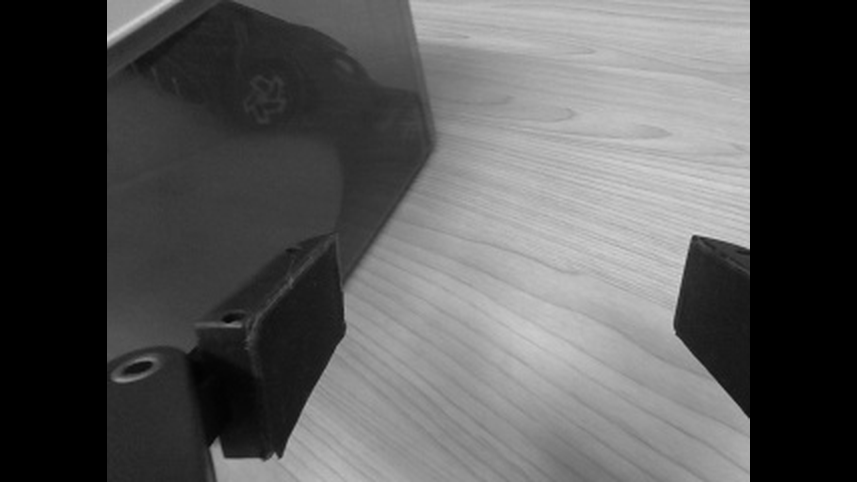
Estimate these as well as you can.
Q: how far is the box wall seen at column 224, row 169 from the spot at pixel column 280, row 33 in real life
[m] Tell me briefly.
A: Estimated: 0.049 meters.
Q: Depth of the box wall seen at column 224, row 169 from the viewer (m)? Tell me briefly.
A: Roughly 0.145 meters from the viewpoint.
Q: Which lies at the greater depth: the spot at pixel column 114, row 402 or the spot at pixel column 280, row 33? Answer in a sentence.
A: The spot at pixel column 280, row 33 is further.
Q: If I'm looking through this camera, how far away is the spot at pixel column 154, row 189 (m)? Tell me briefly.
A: About 0.130 meters from the camera.
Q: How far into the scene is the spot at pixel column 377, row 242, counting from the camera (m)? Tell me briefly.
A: Looks like 0.215 meters.
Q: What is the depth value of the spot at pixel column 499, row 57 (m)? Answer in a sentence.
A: It's 0.291 meters away.
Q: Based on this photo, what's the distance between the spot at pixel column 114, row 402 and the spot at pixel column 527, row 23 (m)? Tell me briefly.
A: Approximately 0.329 meters.
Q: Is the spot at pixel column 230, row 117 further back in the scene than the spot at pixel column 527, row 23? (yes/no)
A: no
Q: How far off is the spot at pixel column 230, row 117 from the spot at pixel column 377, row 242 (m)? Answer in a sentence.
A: It's about 0.091 meters.
